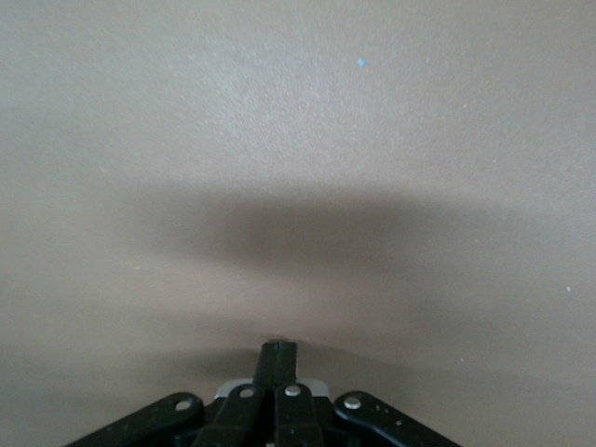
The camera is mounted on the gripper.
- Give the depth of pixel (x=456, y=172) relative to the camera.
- ~14.7 cm.
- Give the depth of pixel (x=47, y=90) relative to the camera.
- ~14.5 cm.
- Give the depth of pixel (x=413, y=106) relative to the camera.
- ~14.3 cm.
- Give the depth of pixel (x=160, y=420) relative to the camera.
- ~10.1 cm.
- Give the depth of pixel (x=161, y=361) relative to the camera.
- ~16.5 cm.
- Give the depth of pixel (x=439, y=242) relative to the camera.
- ~15.2 cm.
